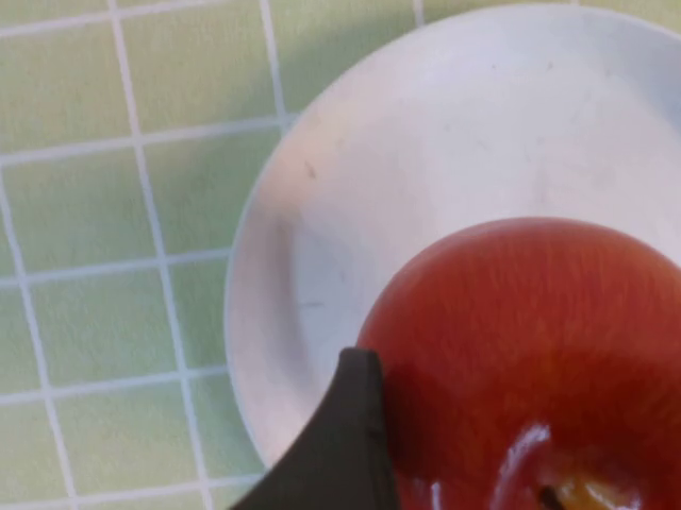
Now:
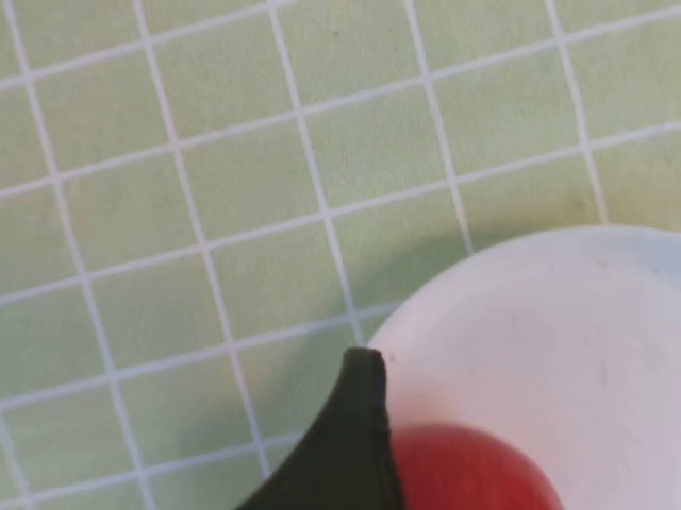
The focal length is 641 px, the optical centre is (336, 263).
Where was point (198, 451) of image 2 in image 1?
[92, 253]
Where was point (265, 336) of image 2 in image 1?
[178, 130]
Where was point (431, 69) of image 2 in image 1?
out of view
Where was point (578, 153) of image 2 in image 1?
out of view
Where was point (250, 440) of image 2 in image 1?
[152, 247]
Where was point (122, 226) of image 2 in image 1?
out of view
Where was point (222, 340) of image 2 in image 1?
[128, 132]
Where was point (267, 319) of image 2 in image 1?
[182, 110]
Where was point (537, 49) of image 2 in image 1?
out of view
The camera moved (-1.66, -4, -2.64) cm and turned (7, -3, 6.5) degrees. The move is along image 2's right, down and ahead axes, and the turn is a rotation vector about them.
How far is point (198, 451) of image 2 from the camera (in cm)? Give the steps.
In image 1: (92, 253)
Lens distortion: small
Without the rotation = (92, 253) rotated by (-7, 3, -6.5) degrees = (133, 357)
Parallax in y = 357 − 451 = -94 px
Pixels from centre = 357 − 263 = 94 px
Depth = (focal length × move down − pixels from centre × move ahead) / parallax = (641 × (-4) − 94 × (-2.64)) / (-94) = (-2564 − (-248.16)) / (-94) = -2315.84 / (-94) = 24.6 cm
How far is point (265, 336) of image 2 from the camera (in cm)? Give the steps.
In image 1: (178, 130)
Lens distortion: small
Without the rotation = (178, 130) rotated by (-7, 3, -6.5) degrees = (206, 227)
Parallax in y = 227 − 336 = -109 px
Pixels from centre = 227 − 263 = -36 px
Depth = (focal length × move down − pixels from centre × move ahead) / parallax = (641 × (-4) − (-36) × (-2.64)) / (-109) = (-2564 − 95.04) / (-109) = -2659.04 / (-109) = 24.4 cm
